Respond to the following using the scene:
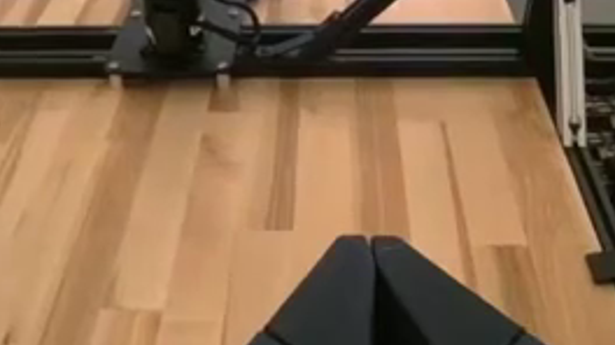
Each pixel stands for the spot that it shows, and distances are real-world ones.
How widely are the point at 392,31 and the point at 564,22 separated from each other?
0.626 feet

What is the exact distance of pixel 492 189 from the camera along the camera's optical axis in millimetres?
651

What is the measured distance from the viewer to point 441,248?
600 mm

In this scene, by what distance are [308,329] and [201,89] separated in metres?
0.720

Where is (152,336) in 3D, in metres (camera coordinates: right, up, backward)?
(-0.111, -0.117, -0.542)

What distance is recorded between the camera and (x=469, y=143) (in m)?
0.701

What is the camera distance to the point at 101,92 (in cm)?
77.9

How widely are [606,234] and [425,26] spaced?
13.00 inches

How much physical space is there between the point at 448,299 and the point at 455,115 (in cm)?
66.5

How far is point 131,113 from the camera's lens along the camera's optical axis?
29.47 inches

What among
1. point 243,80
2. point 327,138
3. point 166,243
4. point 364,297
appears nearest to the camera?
point 364,297

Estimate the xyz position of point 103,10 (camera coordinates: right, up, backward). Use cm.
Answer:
(-24.8, 19.7, -90.7)

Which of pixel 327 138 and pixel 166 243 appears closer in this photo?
pixel 166 243

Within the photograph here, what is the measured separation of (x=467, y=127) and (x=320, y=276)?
0.649 meters

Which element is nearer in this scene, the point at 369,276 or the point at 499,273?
the point at 369,276

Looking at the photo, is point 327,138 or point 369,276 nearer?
point 369,276

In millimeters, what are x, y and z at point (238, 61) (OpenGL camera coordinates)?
(-72, 116, -787)

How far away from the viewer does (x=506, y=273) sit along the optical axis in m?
0.576

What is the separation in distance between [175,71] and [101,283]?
0.268m

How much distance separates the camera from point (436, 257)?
591 mm

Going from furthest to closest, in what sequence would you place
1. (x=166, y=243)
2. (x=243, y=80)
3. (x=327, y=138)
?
(x=243, y=80), (x=327, y=138), (x=166, y=243)

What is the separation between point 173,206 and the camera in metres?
0.645

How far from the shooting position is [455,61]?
0.784 metres
